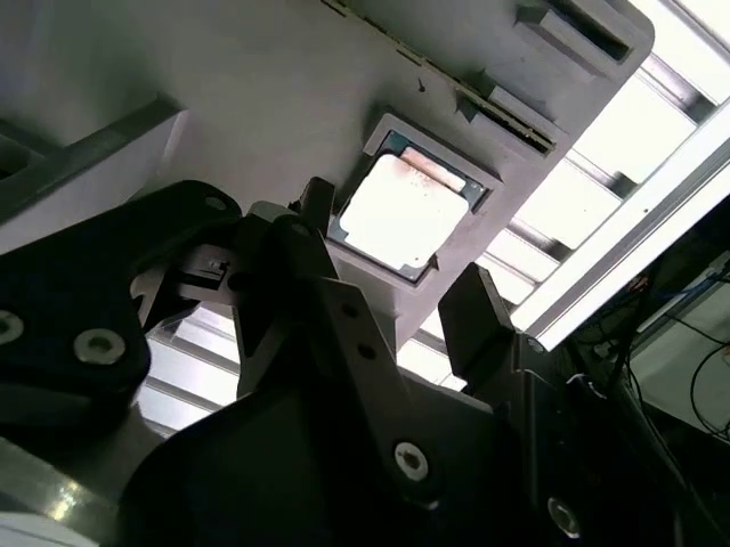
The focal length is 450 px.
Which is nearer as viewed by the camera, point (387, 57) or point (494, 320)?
point (494, 320)

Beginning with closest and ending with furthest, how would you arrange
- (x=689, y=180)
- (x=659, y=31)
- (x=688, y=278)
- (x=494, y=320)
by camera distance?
(x=494, y=320) < (x=659, y=31) < (x=689, y=180) < (x=688, y=278)

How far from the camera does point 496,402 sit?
4.10 inches

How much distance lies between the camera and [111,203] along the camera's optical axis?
0.499ft

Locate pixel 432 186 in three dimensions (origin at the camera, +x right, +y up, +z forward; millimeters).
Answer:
(27, 33, 179)

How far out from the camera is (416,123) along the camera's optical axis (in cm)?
18.0

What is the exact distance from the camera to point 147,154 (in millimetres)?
166

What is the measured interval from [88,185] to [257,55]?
0.080m

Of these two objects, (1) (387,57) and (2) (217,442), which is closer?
(2) (217,442)

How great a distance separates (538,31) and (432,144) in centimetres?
5.1

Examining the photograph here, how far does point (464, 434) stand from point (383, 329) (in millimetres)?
139

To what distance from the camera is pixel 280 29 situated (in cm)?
16.4

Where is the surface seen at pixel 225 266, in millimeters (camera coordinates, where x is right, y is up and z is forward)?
(-33, 1, 106)

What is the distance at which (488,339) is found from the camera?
129mm

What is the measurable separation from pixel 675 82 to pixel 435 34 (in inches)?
3.88

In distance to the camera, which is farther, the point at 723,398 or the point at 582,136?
the point at 723,398

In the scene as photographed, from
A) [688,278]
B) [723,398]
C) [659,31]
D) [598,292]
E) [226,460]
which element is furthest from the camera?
[723,398]

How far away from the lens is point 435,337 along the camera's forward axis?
0.252m

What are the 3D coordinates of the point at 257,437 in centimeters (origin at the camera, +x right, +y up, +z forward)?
(-1.6, -2.5, 6.6)

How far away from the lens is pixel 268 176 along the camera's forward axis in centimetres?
19.5

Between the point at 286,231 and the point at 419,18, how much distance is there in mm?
102

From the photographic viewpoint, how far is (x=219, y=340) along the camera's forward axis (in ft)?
0.842

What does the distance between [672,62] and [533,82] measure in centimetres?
5.5
